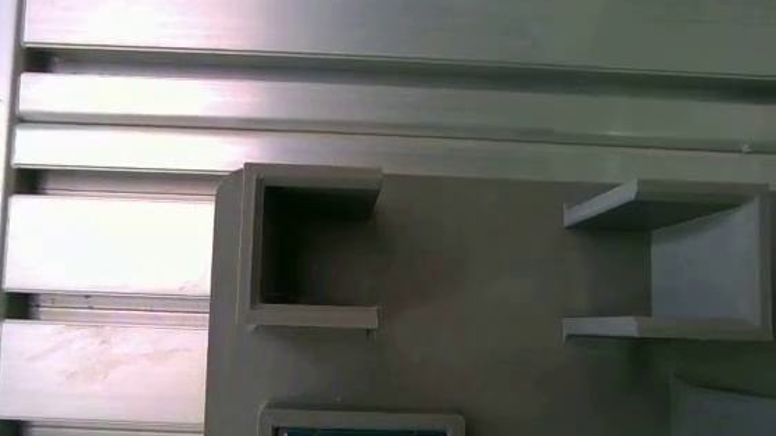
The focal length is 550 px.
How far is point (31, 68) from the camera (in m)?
0.18
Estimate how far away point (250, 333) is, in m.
0.17
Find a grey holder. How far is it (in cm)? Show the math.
Position in the image: (707, 231)
Endpoints: (666, 337), (668, 182)
Apparent span = √((668 - 666)² + (337 - 182)²) = 155 px
True span ≈ 3.8 cm
Distance from the camera = focal length · true span / apparent span = 550 · 3.8 / 155 = 13.5 cm
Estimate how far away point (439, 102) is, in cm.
17.9
